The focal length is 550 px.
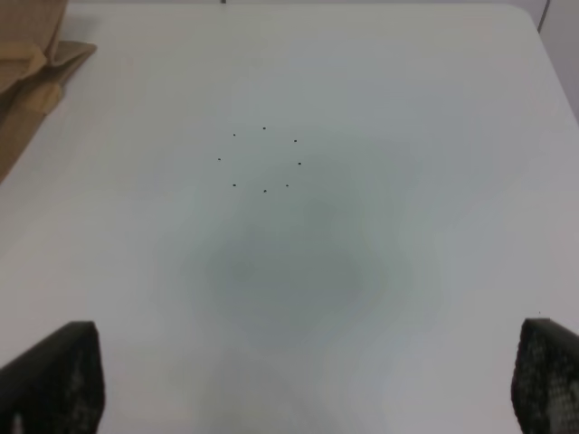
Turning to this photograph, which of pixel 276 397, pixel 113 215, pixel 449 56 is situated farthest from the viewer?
pixel 449 56

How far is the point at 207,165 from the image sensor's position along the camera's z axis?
51.6 cm

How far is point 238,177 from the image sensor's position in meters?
0.507

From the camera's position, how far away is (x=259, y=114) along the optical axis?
0.565 meters

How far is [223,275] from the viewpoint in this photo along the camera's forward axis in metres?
0.437

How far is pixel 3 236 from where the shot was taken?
1.507 feet

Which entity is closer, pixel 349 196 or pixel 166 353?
pixel 166 353

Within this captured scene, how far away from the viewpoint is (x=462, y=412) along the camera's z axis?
371mm

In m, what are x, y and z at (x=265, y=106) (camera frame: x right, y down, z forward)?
(-0.027, -0.116, 0.574)

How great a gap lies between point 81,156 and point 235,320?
232 mm

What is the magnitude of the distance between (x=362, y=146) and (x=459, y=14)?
0.916ft

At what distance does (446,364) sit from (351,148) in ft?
0.749

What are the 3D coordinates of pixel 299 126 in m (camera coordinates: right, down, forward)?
(0.008, -0.092, 0.555)

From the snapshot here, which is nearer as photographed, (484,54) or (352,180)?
(352,180)

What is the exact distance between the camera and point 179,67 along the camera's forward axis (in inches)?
24.20

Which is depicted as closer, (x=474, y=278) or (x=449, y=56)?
(x=474, y=278)

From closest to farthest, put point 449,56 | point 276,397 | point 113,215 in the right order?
1. point 276,397
2. point 113,215
3. point 449,56

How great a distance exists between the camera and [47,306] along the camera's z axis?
41.7 cm

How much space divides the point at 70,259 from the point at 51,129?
0.542ft

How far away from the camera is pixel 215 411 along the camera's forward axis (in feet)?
1.205

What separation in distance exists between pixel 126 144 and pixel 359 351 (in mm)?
300

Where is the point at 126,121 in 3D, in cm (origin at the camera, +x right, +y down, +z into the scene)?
(-16.5, -9.6, 55.5)

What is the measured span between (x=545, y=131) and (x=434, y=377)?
30.2 centimetres
